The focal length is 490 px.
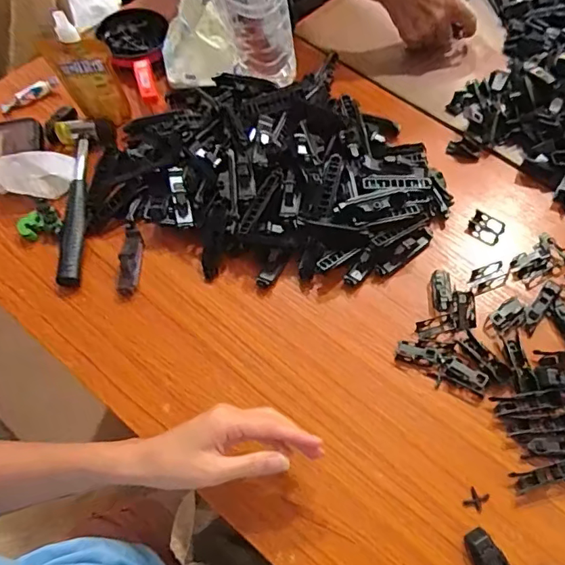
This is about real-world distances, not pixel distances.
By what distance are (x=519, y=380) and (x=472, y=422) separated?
0.205ft

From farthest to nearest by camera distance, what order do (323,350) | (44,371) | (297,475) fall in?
1. (44,371)
2. (323,350)
3. (297,475)

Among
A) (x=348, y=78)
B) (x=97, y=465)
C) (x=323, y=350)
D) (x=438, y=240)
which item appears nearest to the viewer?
(x=97, y=465)

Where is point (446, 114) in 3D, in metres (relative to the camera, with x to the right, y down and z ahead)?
(0.213, -0.209, 0.627)

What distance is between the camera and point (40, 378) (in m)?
1.262

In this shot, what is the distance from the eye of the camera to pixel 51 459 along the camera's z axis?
1.269 ft

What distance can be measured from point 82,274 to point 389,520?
0.405 meters

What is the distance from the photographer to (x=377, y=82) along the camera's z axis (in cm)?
67.6

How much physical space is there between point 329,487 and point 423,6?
0.586 metres

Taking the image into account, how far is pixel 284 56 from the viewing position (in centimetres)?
65.2

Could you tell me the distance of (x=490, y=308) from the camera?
47.3cm

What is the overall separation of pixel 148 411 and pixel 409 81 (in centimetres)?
53.2

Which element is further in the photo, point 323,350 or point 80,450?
point 323,350

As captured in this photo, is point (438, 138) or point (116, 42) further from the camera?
point (116, 42)

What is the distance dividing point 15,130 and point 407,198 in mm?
478

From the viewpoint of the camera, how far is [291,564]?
1.245 ft

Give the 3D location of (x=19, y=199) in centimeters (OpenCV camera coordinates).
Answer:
(-28.5, -8.4, 63.3)

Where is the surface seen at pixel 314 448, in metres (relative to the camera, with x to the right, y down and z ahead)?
(0.028, 0.133, 0.372)

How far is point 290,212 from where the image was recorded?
0.528m

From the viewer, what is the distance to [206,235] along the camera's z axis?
22.16 inches

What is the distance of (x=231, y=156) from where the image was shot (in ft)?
1.832

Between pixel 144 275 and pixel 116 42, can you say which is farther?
pixel 116 42

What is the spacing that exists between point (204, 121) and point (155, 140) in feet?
0.198
